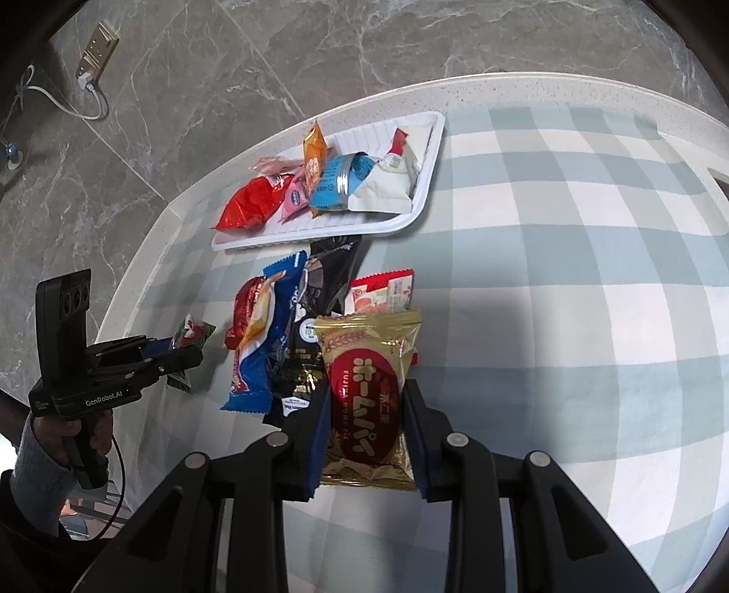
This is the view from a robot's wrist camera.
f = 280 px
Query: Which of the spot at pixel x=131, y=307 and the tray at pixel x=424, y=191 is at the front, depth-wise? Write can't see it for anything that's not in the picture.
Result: The tray at pixel x=424, y=191.
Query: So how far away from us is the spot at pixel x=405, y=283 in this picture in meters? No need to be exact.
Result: 0.18 metres.
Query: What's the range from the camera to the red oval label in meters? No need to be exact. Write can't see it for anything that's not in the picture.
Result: 0.11 metres.
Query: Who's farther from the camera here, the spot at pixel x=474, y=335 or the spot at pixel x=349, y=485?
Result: The spot at pixel x=474, y=335.
